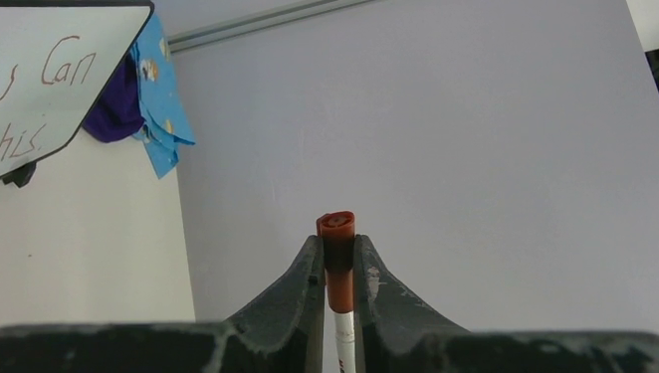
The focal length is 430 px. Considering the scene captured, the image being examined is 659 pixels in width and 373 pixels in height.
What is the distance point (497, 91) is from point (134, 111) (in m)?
0.65

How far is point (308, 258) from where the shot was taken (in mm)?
119

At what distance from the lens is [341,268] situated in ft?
0.47

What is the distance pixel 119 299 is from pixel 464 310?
56.9 centimetres

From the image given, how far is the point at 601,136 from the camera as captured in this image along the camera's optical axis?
78.2cm

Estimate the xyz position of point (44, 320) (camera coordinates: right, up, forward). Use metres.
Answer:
(-0.307, -0.145, 0.468)

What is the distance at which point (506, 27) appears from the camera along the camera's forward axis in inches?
33.22

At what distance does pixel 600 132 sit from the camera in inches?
30.83

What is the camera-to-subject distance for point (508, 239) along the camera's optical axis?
78.2 cm

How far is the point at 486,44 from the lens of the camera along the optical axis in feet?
2.77

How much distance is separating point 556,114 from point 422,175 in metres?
0.28

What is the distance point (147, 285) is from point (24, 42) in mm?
443

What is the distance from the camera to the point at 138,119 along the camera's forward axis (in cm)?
66.8

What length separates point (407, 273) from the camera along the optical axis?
0.80 meters

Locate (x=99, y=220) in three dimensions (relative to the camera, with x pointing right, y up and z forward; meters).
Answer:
(-0.310, -0.046, 0.587)

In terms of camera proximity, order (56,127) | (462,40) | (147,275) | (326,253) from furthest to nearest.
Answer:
(462,40) → (147,275) → (56,127) → (326,253)

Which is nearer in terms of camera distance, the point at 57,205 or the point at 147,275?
the point at 57,205

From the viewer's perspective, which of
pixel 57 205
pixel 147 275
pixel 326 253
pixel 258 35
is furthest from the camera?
pixel 258 35

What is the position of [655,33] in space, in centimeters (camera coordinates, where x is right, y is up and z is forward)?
(136.7, 64.3, 174.6)

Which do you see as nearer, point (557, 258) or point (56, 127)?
point (56, 127)

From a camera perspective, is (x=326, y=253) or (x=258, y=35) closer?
(x=326, y=253)

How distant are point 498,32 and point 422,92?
192mm

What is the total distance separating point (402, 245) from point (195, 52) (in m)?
0.61
